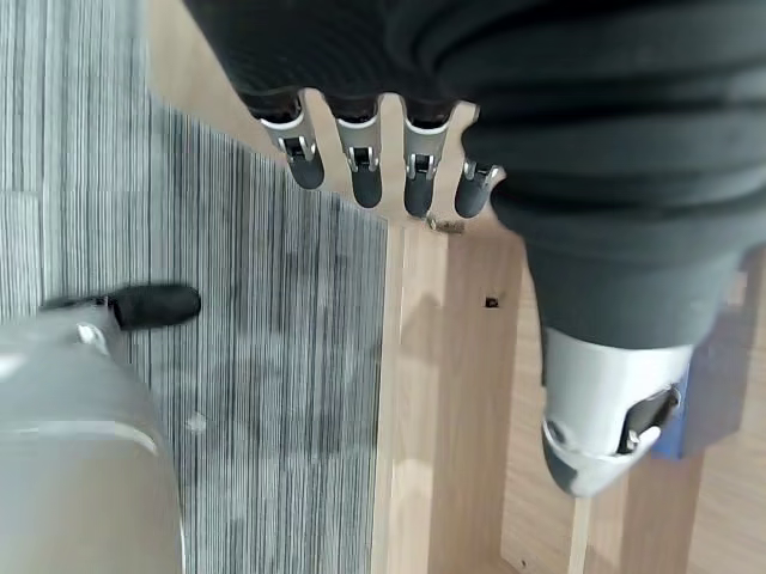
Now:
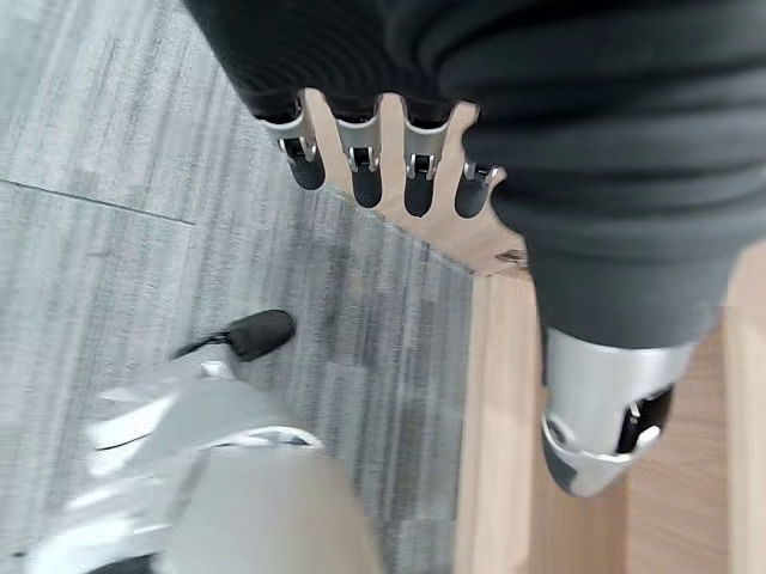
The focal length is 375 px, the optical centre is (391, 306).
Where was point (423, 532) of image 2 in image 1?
[347, 467]
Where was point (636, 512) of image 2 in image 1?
[519, 421]
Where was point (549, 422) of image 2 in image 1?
on the gripper
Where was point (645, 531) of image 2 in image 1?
[525, 435]
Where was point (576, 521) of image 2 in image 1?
[473, 436]
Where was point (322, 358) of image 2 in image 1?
[231, 331]
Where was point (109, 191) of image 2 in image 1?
out of view
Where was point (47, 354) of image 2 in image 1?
out of view
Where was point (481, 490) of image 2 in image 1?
[397, 427]
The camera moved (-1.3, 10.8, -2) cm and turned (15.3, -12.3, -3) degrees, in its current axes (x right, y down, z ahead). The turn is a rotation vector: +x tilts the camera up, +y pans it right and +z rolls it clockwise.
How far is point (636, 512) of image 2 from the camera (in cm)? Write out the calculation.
Same point in image 1: (519, 421)
Lens distortion: small
Without the rotation = (519, 421) rotated by (-15.3, 12.3, 3) degrees = (634, 577)
Parallax in y = 577 − 512 = 65 px
Pixels from centre = 577 − 306 = 271 px
Depth = (focal length × move down − pixels from centre × move ahead) ÷ parallax = (375 × 10.8 − 271 × (-2)) ÷ 65 = (4050 − (-542)) ÷ 65 = 4592 ÷ 65 = 70.6 cm
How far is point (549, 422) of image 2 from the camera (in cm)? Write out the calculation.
Same point in image 1: it moves with the camera, so can't triangulate
Depth ≈ 8.5 cm
